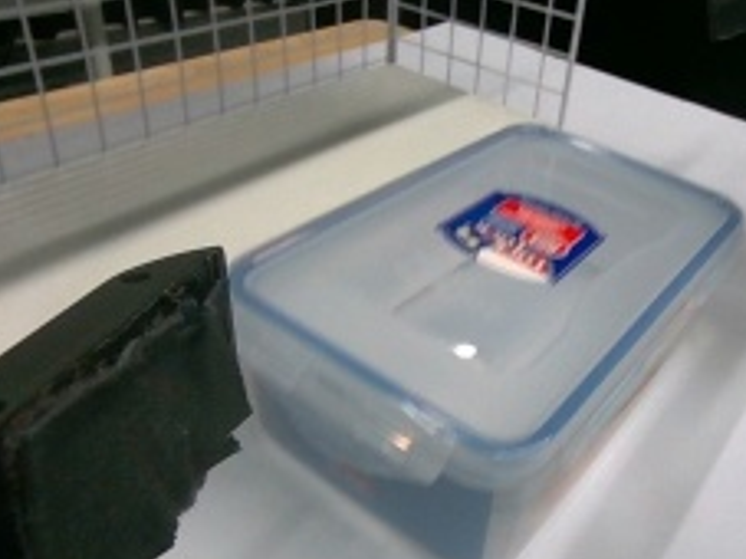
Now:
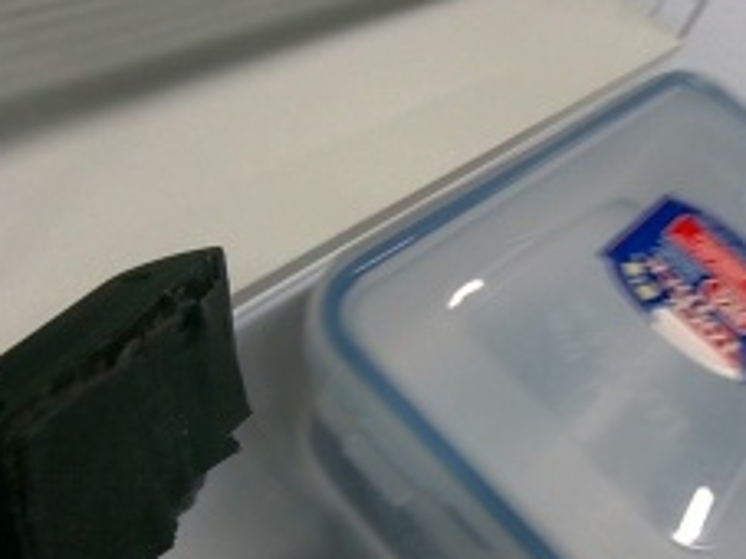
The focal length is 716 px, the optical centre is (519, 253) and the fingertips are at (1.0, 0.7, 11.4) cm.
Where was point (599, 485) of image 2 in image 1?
[431, 348]
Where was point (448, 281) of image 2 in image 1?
[324, 256]
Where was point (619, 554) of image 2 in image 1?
[443, 381]
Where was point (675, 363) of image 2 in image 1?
[493, 278]
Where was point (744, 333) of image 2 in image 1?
[554, 257]
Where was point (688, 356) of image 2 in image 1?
[504, 274]
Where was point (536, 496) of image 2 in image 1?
[380, 358]
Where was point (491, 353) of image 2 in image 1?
[352, 289]
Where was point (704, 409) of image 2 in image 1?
[516, 301]
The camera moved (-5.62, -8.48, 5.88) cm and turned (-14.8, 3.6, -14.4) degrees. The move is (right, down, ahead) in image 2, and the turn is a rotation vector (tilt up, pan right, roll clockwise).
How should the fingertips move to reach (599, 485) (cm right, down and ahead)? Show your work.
In image 1: (431, 348)
Lens distortion: small
With the camera's turn undone = (431, 348) rotated by (14.8, -3.6, 14.4) degrees = (387, 133)
Parallax in y = 133 - 485 = -352 px
Pixels from centre = 133 - 253 = -120 px
Depth = (focal length · move down - pixels from centre · move ahead) / parallax = (716 · (-8.48) - (-120) · 5.88) / (-352) = (-6071.68 - (-705.6)) / (-352) = -5366.08 / (-352) = 15.2 cm
Right of the camera = (x - centre x) · depth / focal length = (599 - 519) · 15.2 / 716 = 1.7 cm
Down from the camera = (y - centre y) · depth / focal length = (485 - 253) · 15.2 / 716 = 4.9 cm
Offset = (right, down, depth) - fingertips = (1.7, 4.9, 15.2) - (1.0, 0.7, 11.4) = (0.7, 4.2, 3.8) cm
Between the fingers? no
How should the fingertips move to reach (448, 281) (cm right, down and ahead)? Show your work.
In image 1: (324, 256)
Lens distortion: small
With the camera's turn undone = (324, 256) rotated by (14.8, -3.6, 14.4) degrees = (295, 8)
Parallax in y = 8 - 281 = -273 px
Pixels from centre = 8 - 253 = -245 px
Depth = (focal length · move down - pixels from centre · move ahead) / parallax = (716 · (-8.48) - (-245) · 5.88) / (-273) = (-6071.68 - (-1440.6)) / (-273) = -4631.08 / (-273) = 17.0 cm
Right of the camera = (x - centre x) · depth / focal length = (448 - 519) · 17.0 / 716 = -1.7 cm
Down from the camera = (y - centre y) · depth / focal length = (281 - 253) · 17.0 / 716 = 0.7 cm
Offset = (right, down, depth) - fingertips = (-1.7, 0.7, 17.0) - (1.0, 0.7, 11.4) = (-2.7, 0.0, 5.6) cm
Between the fingers? no
